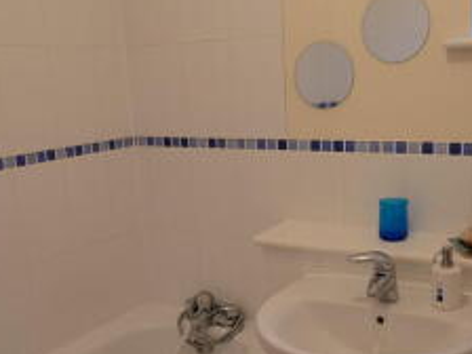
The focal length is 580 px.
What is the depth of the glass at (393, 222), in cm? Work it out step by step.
Edges: (393, 197), (393, 242)
Real size ≈ 13.4 cm
Apparent size = 242 - 197 = 45 px
Depth = focal length * real size / apparent size = 580 * 13.4 / 45 = 172.7 cm
